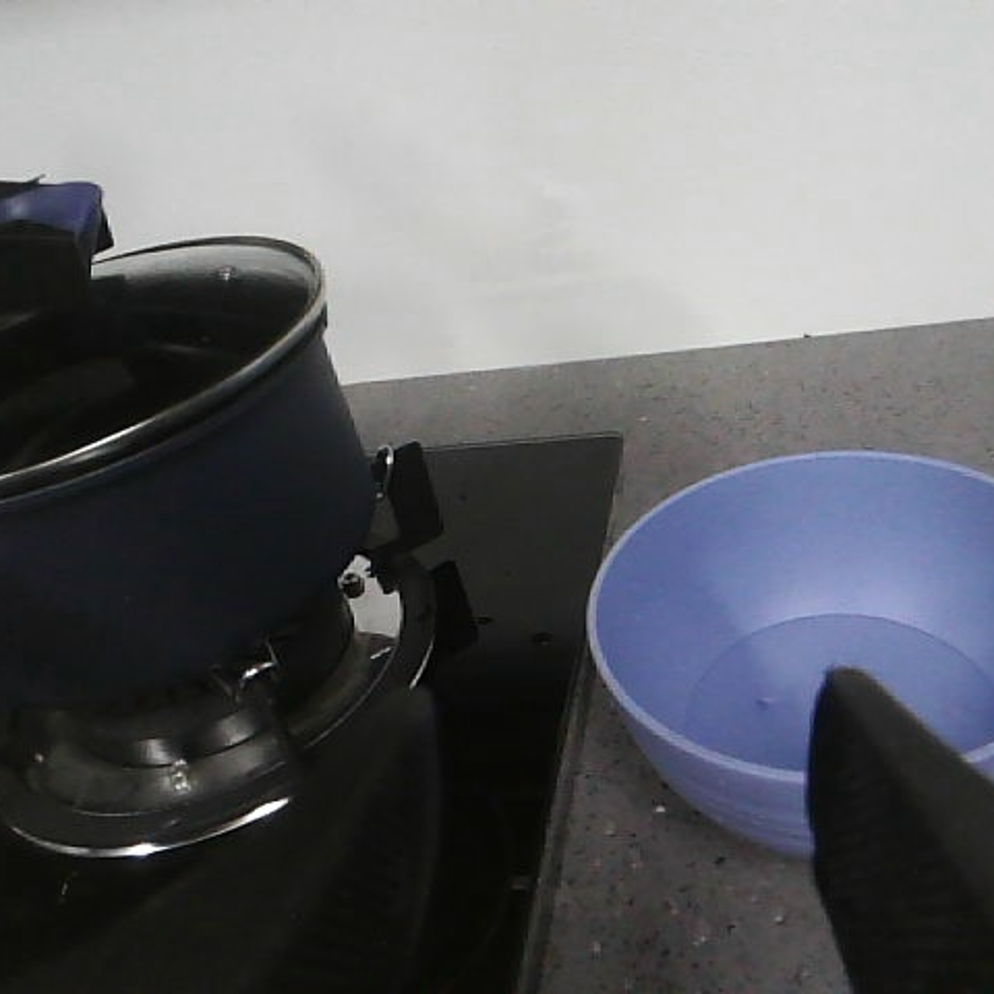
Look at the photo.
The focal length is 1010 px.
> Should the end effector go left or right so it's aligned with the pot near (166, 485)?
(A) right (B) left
(B)
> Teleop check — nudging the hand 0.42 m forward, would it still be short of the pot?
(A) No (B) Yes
(A)
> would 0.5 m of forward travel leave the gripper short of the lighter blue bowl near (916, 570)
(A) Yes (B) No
(B)
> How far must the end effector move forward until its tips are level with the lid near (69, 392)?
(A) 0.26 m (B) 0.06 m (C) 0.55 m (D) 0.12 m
(A)
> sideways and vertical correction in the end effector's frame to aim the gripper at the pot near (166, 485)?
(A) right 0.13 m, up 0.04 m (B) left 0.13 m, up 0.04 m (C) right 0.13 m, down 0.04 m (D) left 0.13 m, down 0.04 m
(D)
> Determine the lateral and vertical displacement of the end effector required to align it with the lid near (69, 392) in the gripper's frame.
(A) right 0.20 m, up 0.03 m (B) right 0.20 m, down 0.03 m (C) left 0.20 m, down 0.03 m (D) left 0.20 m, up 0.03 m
(C)
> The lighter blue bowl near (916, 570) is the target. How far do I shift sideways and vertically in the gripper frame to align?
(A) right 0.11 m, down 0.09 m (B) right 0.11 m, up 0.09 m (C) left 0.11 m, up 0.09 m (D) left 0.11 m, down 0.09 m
(A)
